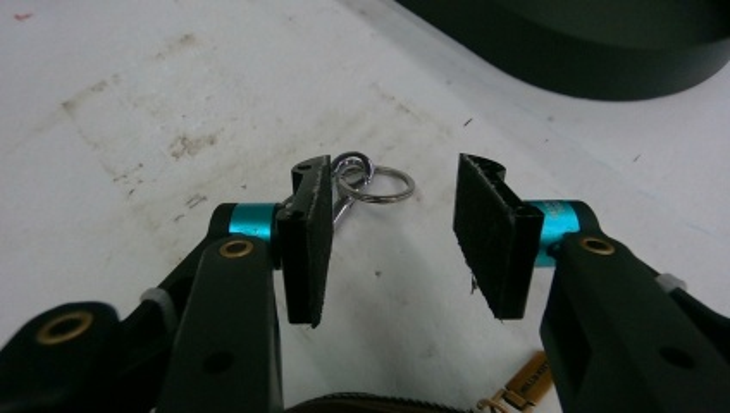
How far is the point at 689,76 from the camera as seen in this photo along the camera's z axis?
0.528 ft

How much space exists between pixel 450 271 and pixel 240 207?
81mm

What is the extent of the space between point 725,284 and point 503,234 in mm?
109

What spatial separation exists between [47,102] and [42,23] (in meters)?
0.072

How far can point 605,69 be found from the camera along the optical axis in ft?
0.512

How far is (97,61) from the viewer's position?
20.3 centimetres

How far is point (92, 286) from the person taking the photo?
14.1cm

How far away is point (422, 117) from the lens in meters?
0.171

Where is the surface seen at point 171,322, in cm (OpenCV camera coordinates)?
(-3.5, 2.1, 6.7)

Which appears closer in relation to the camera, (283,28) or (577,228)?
(577,228)

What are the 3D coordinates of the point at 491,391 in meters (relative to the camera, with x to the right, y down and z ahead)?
(0.040, 0.059, 0.118)

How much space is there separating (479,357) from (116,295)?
133mm

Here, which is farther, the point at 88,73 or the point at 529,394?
the point at 88,73

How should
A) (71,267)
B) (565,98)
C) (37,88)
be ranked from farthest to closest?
(37,88), (565,98), (71,267)

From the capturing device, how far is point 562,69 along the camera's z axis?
0.164 meters

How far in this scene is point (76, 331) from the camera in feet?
0.177

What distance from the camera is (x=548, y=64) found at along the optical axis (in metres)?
0.165
